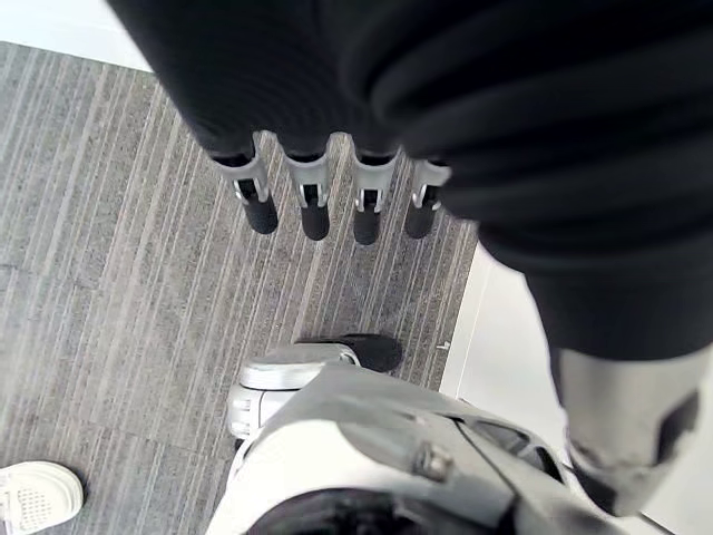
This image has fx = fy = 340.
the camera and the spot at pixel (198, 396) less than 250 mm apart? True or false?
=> false
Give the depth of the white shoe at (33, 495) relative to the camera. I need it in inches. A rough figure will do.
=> 21 in
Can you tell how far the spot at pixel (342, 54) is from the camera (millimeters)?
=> 61 mm
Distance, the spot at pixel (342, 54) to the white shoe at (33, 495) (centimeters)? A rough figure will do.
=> 84 cm
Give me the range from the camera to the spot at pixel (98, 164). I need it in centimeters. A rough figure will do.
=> 60 cm
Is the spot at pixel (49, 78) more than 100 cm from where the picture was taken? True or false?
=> false
